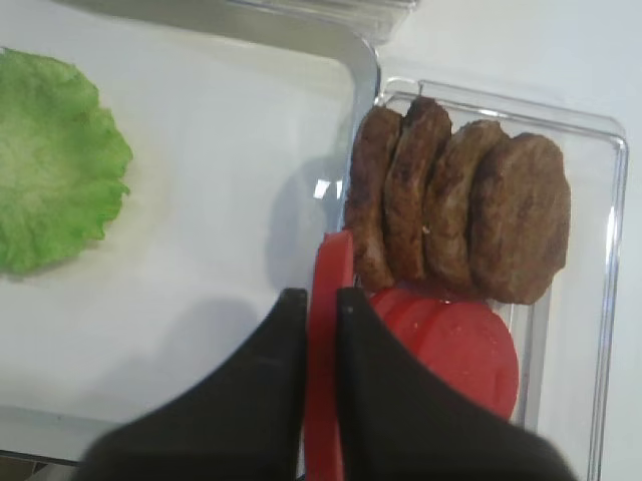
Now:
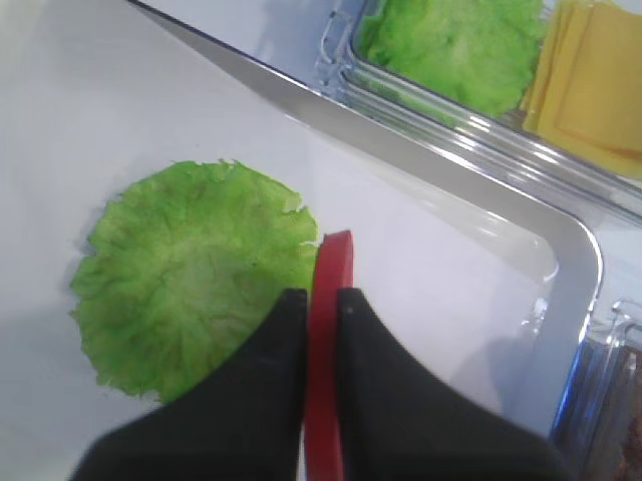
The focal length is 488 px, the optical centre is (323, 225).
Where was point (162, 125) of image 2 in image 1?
out of view
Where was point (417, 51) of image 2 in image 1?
out of view
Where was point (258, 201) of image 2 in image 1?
[38, 81]
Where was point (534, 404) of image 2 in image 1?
hidden
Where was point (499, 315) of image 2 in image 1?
[308, 137]
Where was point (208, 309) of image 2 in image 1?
[15, 185]
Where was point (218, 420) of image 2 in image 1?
on the gripper
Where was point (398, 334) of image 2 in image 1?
[216, 175]
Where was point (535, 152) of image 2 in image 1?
out of view
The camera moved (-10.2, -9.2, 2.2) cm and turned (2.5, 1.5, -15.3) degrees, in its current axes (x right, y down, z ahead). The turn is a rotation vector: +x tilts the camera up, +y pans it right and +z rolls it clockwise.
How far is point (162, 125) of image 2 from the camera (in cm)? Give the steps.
Match in image 1: out of view, so can't triangulate
Estimated depth ≈ 25.9 cm
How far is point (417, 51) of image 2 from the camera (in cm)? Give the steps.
Match in image 1: out of view, so can't triangulate
Estimated depth ≈ 25.0 cm
